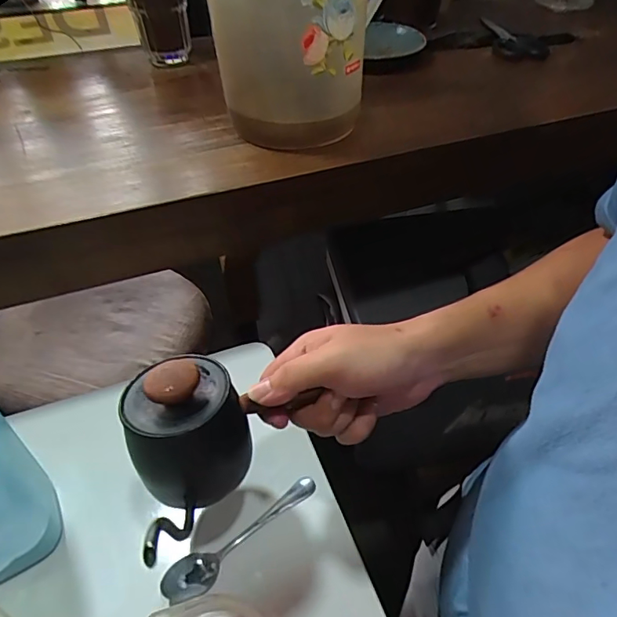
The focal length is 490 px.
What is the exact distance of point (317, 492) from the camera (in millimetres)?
428

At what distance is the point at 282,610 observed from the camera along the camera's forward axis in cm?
36.4

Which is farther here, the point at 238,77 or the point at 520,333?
the point at 238,77

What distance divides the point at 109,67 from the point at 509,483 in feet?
2.30

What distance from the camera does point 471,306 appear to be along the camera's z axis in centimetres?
34.2

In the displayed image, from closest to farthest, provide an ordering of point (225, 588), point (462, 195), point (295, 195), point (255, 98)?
point (225, 588) → point (295, 195) → point (255, 98) → point (462, 195)

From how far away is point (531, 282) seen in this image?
353mm

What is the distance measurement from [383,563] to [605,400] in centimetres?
146.4

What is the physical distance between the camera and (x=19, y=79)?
638mm

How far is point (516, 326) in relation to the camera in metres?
0.34

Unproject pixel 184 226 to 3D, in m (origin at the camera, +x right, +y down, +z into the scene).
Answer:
(-0.117, -0.078, 0.470)

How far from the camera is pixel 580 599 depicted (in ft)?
0.71

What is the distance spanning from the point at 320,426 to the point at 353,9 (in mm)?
350

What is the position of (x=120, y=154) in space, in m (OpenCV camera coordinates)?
(-0.187, -0.154, 0.495)

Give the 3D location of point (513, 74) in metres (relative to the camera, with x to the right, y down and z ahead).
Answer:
(0.267, -0.305, 0.618)

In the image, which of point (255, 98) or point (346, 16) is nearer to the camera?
point (346, 16)

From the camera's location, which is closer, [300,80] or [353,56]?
[353,56]

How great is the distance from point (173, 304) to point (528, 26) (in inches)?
33.83

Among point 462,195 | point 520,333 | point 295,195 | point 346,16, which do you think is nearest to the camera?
point 520,333

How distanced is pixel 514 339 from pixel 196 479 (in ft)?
0.78

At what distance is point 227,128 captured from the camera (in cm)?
53.2

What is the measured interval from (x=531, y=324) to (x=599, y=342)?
0.440 feet

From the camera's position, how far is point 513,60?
2.108 ft
